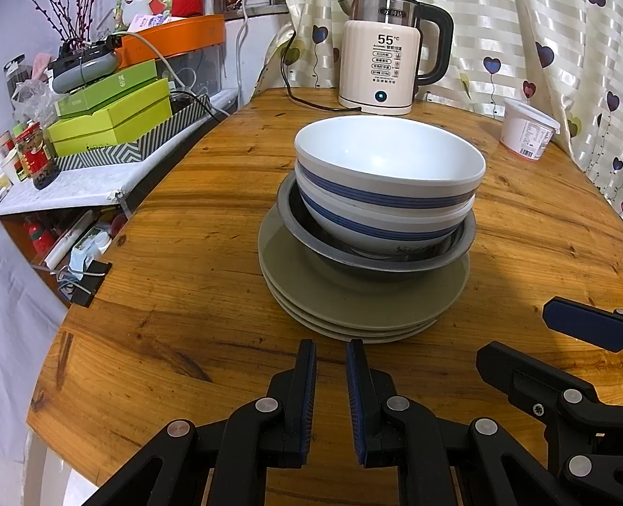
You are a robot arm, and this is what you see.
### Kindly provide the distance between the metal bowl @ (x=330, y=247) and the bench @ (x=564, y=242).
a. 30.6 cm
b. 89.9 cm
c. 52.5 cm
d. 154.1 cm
a

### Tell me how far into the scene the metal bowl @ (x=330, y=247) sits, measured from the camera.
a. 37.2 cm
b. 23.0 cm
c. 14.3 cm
c

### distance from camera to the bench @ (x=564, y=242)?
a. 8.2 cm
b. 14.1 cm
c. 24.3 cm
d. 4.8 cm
c

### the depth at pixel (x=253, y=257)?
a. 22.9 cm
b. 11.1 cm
a

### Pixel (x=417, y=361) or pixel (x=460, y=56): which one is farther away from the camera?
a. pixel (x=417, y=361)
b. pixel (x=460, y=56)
b

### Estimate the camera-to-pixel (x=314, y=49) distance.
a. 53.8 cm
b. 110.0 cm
a

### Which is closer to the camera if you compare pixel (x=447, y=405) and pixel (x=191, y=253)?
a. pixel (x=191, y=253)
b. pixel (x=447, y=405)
b

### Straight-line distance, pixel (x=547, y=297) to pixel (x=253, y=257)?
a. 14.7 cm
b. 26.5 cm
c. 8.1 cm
b

